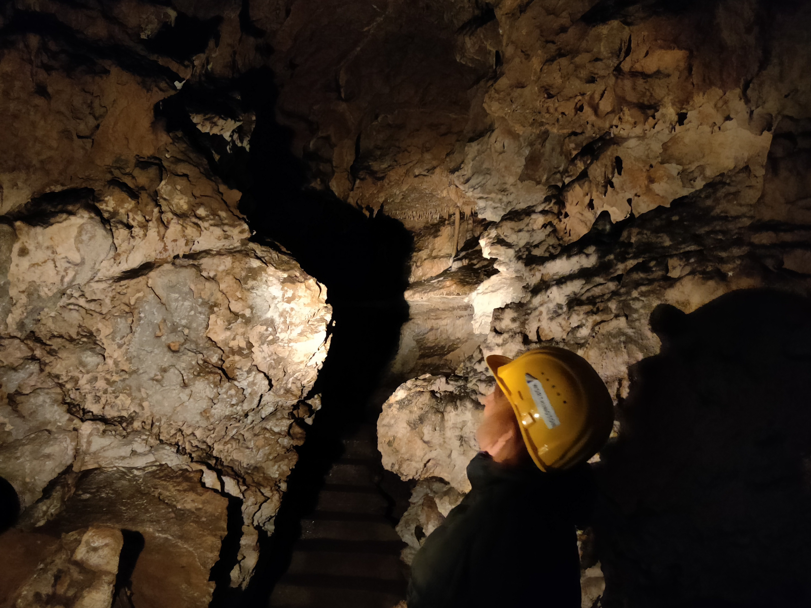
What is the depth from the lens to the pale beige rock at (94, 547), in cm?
203.7
